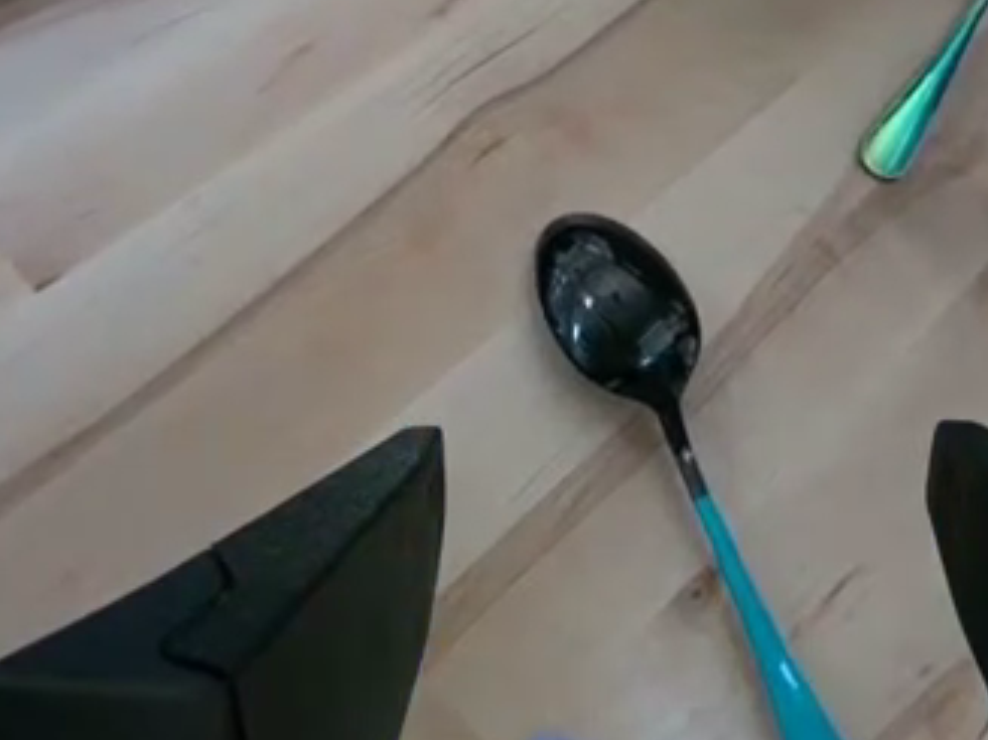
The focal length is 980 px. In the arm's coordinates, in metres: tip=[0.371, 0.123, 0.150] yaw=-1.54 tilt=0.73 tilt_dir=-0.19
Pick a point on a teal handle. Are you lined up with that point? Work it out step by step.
Teal handle: pixel (762, 641)
Spot straight below the gripper: (521, 579)
Error right in the picture: about 0.064 m
Error up in the picture: about -0.015 m
Picture right, in the arm's axes = (cos(yaw), sin(yaw)) = (cos(-1.54), sin(-1.54)) = (0.031, -1.000)
Picture up, in the arm's axes = (-sin(yaw), cos(yaw)) = (1.000, 0.031)
Move = error right * picture right + error up * picture up = 0.064 * (0.031, -1.000) + (-0.015) * (1.000, 0.031) = (-0.013, -0.064) m
New position = tip + move = (0.371, 0.123) + (-0.013, -0.064) = (0.358, 0.059) m
Distance to move = sqrt((-0.013)^2 + (-0.064)^2) = 0.065 m
Lined up (within 0.02 m)? 0.065 >= 0.02, so no
